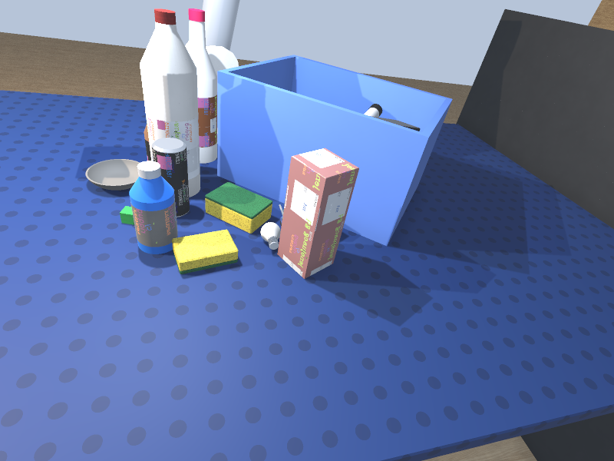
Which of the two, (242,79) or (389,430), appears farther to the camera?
(242,79)

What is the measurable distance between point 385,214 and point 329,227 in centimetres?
15.7

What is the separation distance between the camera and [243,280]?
535 millimetres

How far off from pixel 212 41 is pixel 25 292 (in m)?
0.618

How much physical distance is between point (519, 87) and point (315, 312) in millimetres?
1077

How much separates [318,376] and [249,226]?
0.952 ft

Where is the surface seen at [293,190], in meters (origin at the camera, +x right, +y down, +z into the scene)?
(-0.020, -0.059, 0.505)

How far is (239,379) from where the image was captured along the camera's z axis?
1.342 feet

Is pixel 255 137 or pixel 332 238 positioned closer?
pixel 332 238

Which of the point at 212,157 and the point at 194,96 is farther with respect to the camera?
the point at 212,157

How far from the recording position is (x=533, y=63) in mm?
1070

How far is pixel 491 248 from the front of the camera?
0.715m

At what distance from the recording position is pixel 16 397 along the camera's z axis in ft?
1.170

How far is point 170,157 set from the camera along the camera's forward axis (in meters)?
0.555

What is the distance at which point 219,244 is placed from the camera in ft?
1.812

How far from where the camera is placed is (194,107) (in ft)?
1.975

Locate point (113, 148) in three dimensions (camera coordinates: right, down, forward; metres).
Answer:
(-0.445, -0.188, 0.795)
